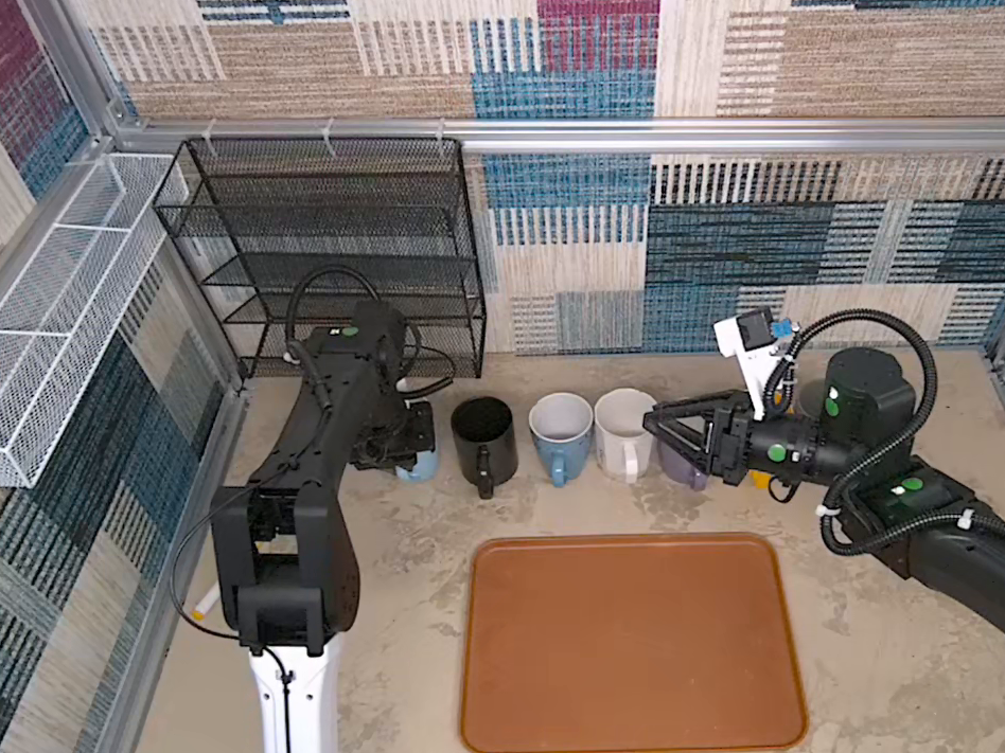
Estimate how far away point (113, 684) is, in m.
0.958
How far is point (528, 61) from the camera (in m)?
0.914
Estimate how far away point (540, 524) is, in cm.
105.4
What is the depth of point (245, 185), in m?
1.035
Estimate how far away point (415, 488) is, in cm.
107.5
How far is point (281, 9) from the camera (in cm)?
85.8
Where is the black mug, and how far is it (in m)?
(483, 432), 1.021 m
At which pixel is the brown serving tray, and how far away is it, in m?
(640, 643), 0.940 m
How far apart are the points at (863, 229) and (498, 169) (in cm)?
50.6
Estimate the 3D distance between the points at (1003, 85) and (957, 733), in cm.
74.5
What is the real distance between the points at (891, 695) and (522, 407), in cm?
55.7
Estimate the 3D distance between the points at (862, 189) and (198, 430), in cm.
99.6
